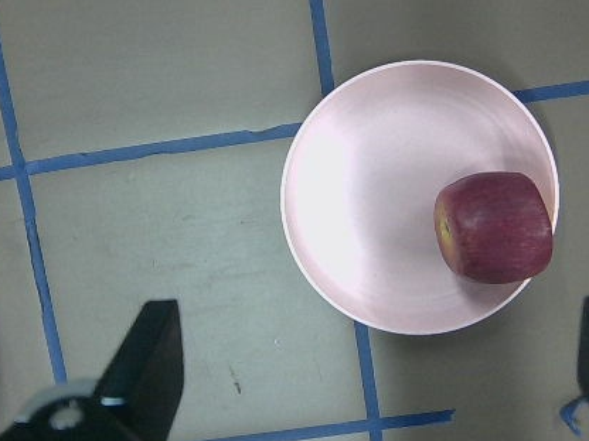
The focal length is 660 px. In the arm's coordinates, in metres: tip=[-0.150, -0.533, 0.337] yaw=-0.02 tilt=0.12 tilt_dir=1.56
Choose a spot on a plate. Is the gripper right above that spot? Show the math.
Plate: at (363, 201)
Spot straight below the gripper: (358, 167)
Error right in the picture: about 0.004 m
Error up in the picture: about -0.026 m
Picture right, in the arm's axes = (cos(yaw), sin(yaw)) = (cos(-0.02), sin(-0.02)) = (1.000, -0.020)
Picture up, in the arm's axes = (-sin(yaw), cos(yaw)) = (0.020, 1.000)
Move = error right * picture right + error up * picture up = 0.004 * (1.000, -0.020) + (-0.026) * (0.020, 1.000) = (0.003, -0.026) m
Target = tip + move = (-0.150, -0.533) + (0.003, -0.026) = (-0.147, -0.559) m
Length of the move = sqrt(0.003^2 + (-0.026)^2) = 0.026 m
Lined up (within 0.02 m)? 0.026 >= 0.02, so no
